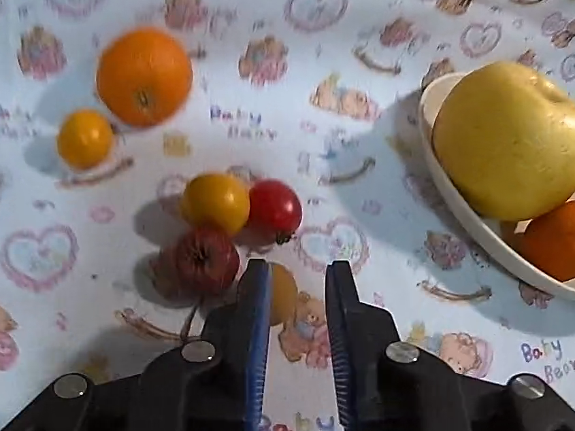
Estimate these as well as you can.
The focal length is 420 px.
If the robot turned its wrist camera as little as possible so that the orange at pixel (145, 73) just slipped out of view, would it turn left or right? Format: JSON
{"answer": "right"}

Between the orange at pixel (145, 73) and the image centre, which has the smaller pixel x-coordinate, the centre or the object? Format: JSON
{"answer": "the object"}

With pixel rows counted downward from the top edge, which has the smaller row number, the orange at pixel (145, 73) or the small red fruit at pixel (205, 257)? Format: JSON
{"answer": "the orange"}

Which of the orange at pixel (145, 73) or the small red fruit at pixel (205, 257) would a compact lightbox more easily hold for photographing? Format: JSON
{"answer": "the small red fruit"}

